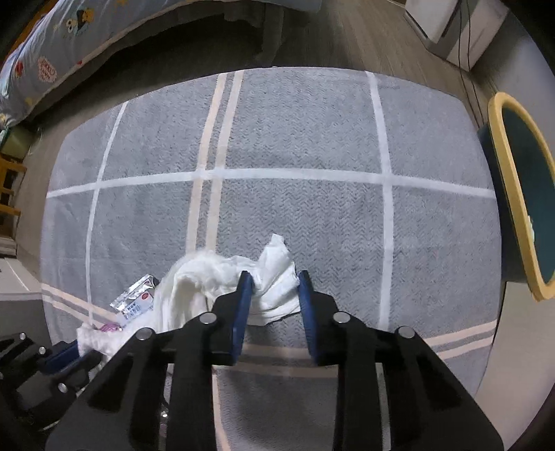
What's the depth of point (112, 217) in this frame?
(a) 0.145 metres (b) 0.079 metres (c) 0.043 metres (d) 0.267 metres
(a) 0.145 metres
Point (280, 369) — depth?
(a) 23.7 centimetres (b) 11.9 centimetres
(b) 11.9 centimetres
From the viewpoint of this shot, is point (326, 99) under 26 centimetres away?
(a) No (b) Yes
(b) Yes
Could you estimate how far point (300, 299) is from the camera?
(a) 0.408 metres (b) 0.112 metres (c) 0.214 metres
(b) 0.112 metres
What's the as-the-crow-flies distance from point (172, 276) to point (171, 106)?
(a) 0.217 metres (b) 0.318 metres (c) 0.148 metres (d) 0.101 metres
(c) 0.148 metres
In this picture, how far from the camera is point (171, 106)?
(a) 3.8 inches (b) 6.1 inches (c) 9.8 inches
(b) 6.1 inches
